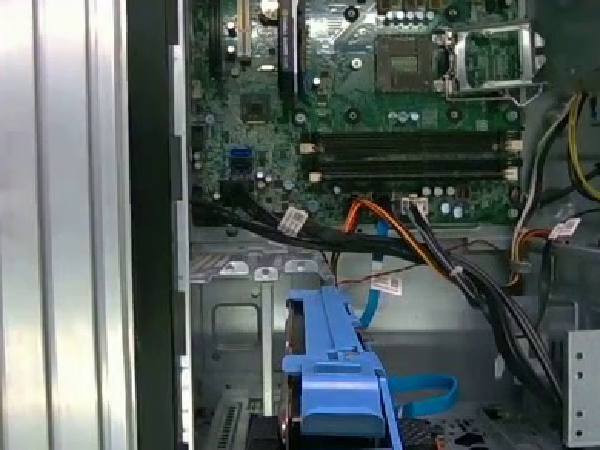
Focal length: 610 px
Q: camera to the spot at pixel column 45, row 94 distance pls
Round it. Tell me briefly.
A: I'd estimate 46 centimeters.
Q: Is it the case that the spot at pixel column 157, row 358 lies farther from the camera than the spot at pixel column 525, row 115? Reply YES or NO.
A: NO
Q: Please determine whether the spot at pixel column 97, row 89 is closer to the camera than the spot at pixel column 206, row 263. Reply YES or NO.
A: NO
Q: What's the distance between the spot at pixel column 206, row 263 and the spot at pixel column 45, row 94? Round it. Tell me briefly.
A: It's about 20 centimeters.
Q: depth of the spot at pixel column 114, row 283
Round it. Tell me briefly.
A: 47 centimeters or so.
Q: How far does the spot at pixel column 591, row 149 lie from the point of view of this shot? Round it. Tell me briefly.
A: Around 46 centimeters.
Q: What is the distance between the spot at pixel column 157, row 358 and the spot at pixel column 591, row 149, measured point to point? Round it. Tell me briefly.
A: 36 centimeters or so.
